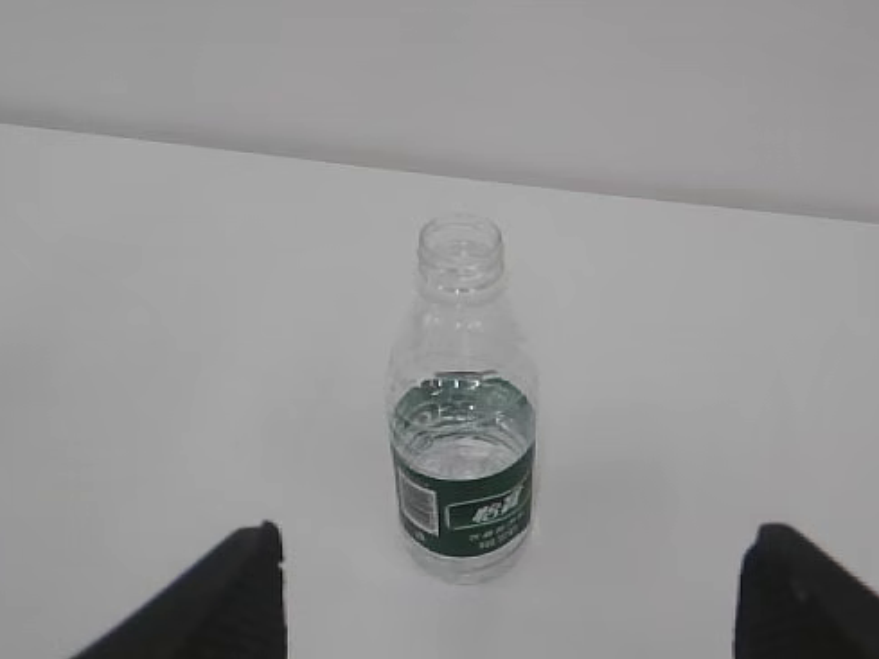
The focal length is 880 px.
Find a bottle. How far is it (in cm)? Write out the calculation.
Pixel: (462, 413)
Opposite edges: (387, 398), (536, 398)
Apparent size = 536 - 387 = 149 px
Physical size: about 5.8 cm
Depth = focal length * physical size / apparent size = 880 * 5.8 / 149 = 34.3 cm
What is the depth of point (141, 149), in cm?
64.1
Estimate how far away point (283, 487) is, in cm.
43.3
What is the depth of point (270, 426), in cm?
46.0
